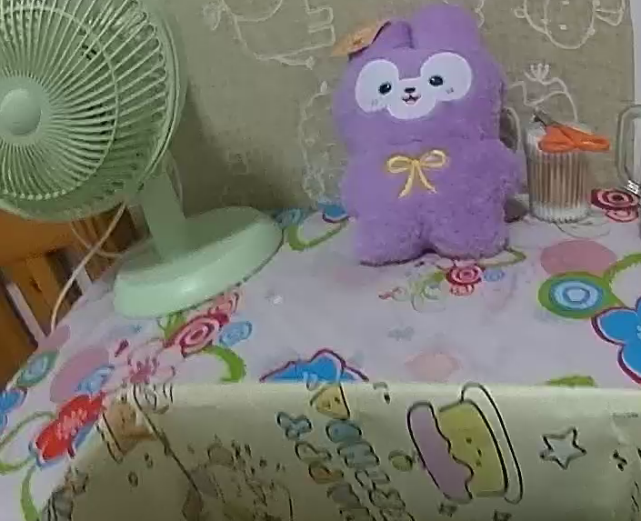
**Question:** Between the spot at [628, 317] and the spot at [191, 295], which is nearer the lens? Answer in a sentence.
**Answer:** The spot at [628, 317] is closer.

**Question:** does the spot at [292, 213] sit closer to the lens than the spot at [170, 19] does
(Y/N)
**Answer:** N.

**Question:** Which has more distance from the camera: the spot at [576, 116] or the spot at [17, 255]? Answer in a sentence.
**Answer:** That would be the spot at [17, 255].

